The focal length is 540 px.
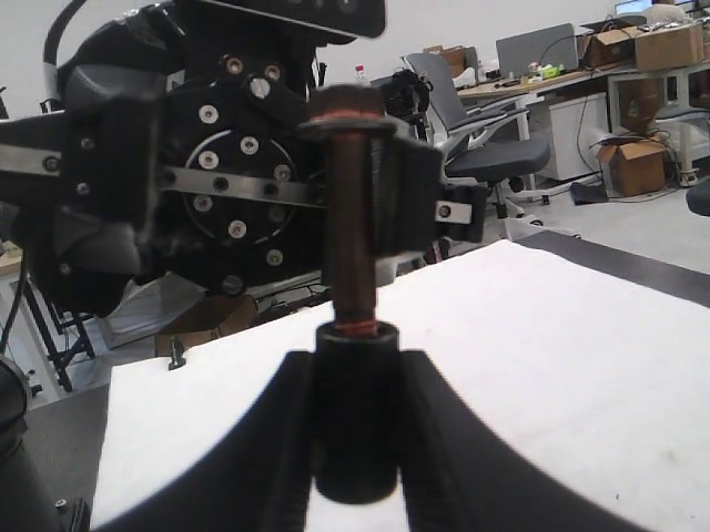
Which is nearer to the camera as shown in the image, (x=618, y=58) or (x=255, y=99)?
(x=255, y=99)

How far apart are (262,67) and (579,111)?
11.878ft

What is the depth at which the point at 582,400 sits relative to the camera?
45.3cm

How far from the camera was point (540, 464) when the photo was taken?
1.300 ft

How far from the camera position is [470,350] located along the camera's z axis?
1.857 ft

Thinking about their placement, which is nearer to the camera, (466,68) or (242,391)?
(242,391)

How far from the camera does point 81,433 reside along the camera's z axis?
1.931 ft

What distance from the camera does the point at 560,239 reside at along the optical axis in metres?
0.809

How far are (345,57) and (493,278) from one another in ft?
13.256

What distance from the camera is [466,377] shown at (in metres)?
0.522

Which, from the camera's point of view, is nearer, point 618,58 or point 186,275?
point 186,275

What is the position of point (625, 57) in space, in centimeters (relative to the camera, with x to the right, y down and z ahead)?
(163.0, -111.1, 331.2)

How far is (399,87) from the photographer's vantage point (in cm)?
209.8

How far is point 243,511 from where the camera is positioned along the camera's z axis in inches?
2.46

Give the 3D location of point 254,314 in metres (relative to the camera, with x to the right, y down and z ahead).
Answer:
(-0.423, 0.308, 2.270)

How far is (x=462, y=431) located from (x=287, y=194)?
4.05 inches

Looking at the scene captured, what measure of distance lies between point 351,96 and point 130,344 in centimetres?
301.8

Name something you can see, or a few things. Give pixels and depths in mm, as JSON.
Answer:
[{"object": "black sleeve", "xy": [355, 411], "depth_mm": 105}]
